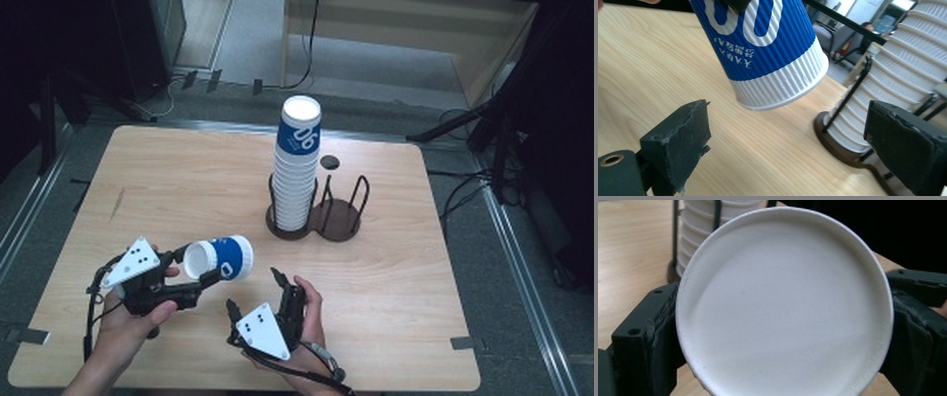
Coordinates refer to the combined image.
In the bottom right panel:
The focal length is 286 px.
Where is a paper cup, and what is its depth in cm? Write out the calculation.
Pixel: (785, 313)
Edges: (708, 238), (861, 391)
Span in the image = √((861 - 708)² + (391 - 238)²) = 216 px
Actual span ≈ 6.3 cm
Distance = focal length × actual span / span in the image = 286 × 6.3 / 216 = 8.3 cm
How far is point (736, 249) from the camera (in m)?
0.091
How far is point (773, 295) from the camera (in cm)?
9.1
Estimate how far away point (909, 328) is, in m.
0.081
